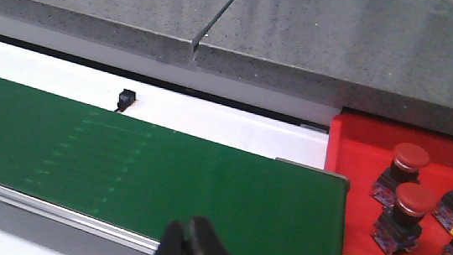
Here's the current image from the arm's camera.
[request] Which would the camera see as farther away: the red button located at (x=412, y=156) or the red tray?
[reply] the red tray
[request] For the red button located at (x=412, y=156), is its width over 2 in? Reply YES or NO.
[reply] NO
